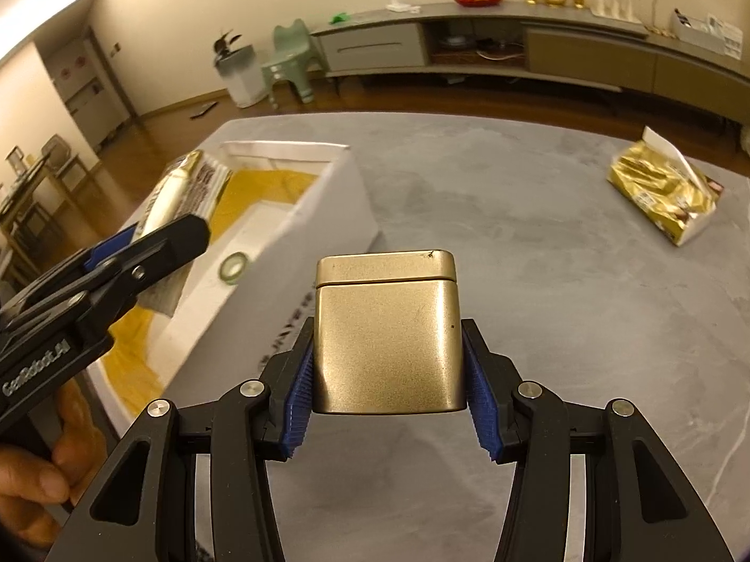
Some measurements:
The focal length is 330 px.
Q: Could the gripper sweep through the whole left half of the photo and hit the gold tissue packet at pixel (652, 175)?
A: No
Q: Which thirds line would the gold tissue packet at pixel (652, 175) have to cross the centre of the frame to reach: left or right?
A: Left
